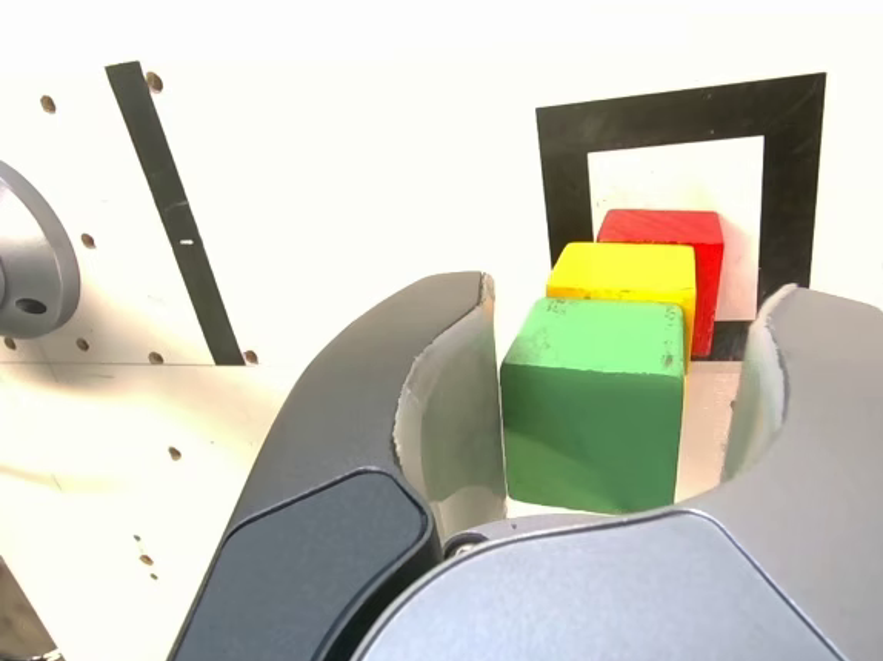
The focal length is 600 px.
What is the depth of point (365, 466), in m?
0.075
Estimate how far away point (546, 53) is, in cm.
21.4
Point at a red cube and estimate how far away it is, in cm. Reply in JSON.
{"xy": [696, 229], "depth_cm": 20.3}
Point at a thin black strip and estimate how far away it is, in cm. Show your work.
Position in the image: (131, 91)
Edges: (121, 65), (230, 364)
Span in pixels = √((230 − 121)² + (364 − 65)²) = 318 px
Real span ≈ 14.9 cm
Distance = focal length × real span / span in pixels = 600 × 14.9 / 318 = 28.1 cm
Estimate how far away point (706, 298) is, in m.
0.199
